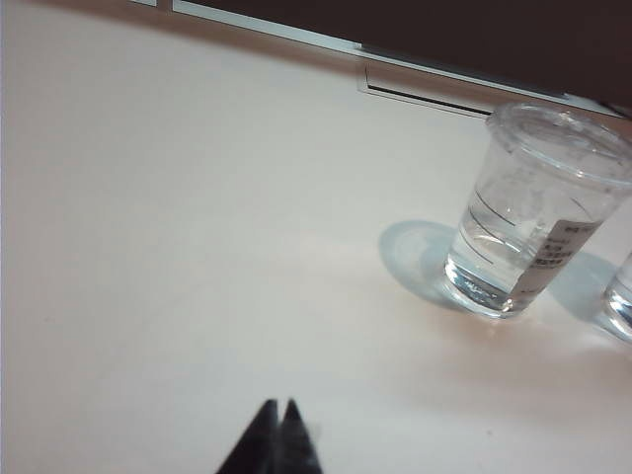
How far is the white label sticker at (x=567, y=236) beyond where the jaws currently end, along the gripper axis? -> 6.4 in
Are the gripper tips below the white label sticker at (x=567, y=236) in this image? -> yes
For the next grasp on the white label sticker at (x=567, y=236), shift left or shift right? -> right
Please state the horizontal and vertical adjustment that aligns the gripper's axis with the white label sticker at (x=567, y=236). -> right by 5.8 in, then down by 1.8 in
